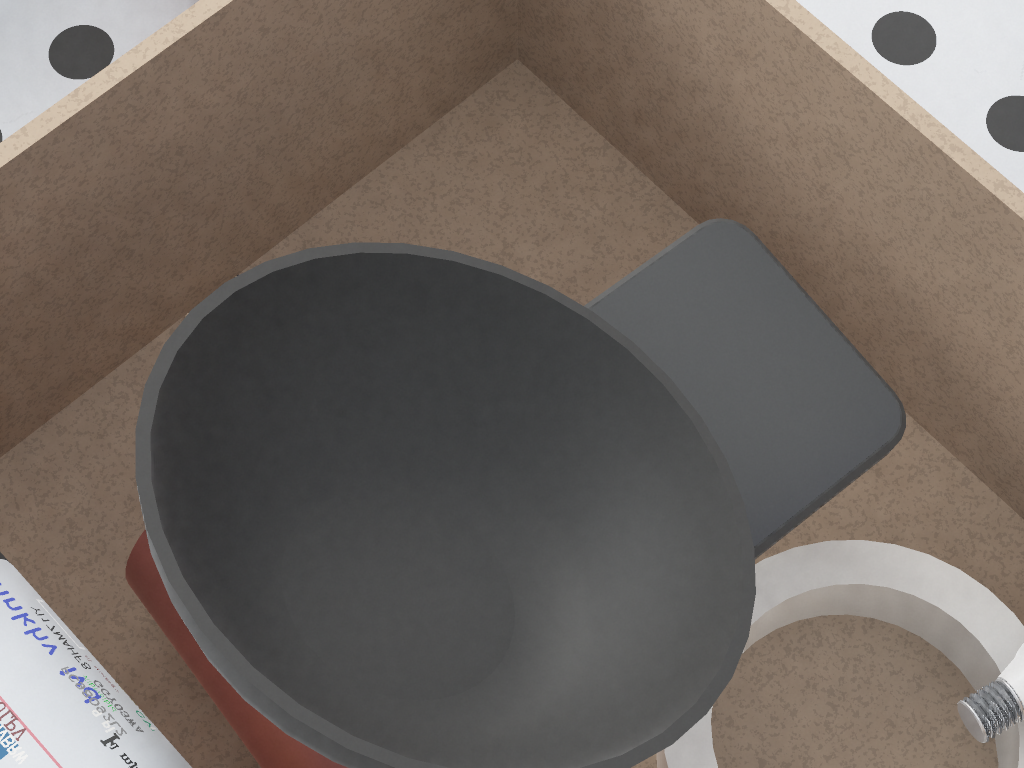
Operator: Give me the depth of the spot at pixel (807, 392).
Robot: about 49.9 cm
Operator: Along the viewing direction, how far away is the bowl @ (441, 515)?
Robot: about 46.8 cm
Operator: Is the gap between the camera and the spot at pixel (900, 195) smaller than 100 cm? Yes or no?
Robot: yes
